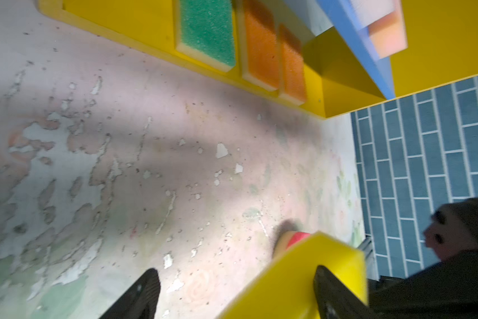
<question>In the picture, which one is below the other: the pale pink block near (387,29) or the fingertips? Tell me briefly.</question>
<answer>In the picture, the fingertips are below the pale pink block near (387,29).</answer>
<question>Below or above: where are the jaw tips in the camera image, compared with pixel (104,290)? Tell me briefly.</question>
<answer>In the camera image, the jaw tips are above pixel (104,290).</answer>
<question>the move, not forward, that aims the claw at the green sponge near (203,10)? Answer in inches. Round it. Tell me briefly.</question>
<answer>Approximately 1 inch to the left and 5 inches up.</answer>
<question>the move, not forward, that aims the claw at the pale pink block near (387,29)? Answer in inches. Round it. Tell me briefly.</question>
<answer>Approximately 7 inches to the right and 5 inches up.</answer>
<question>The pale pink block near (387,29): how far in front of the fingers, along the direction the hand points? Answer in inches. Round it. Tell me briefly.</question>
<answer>8 inches in the pointing direction.</answer>
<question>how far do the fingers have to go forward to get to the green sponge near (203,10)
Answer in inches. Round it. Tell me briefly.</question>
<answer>Looks like 7 inches.</answer>
